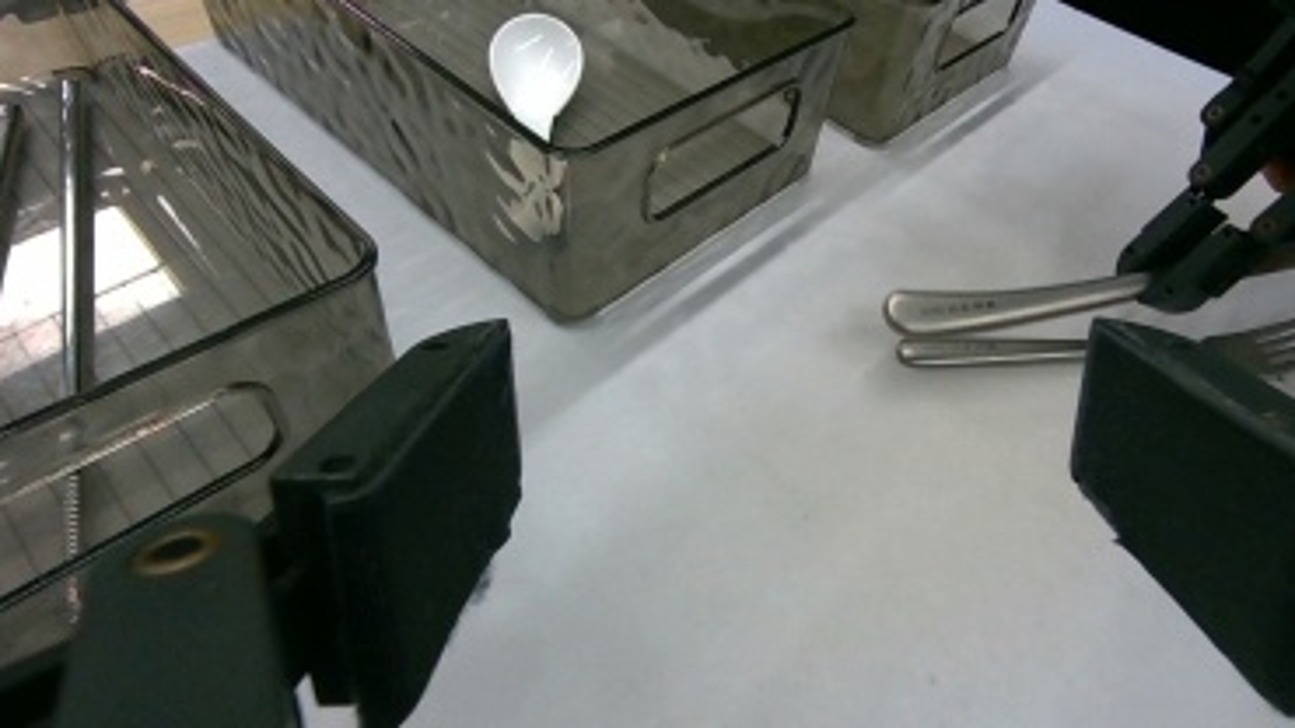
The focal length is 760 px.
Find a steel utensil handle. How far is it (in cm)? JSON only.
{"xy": [922, 313], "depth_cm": 28.3}
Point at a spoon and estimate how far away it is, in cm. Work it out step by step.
Pixel: (533, 54)
Endpoints: (490, 43), (571, 90)
Size in the image = √((571 − 490)² + (90 − 43)²) = 94 px
Actual size ≈ 4.5 cm
Depth = focal length × actual size ÷ size in the image = 760 × 4.5 ÷ 94 = 36.4 cm
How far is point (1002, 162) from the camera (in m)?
0.385
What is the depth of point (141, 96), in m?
0.279
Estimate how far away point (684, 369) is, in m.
0.266
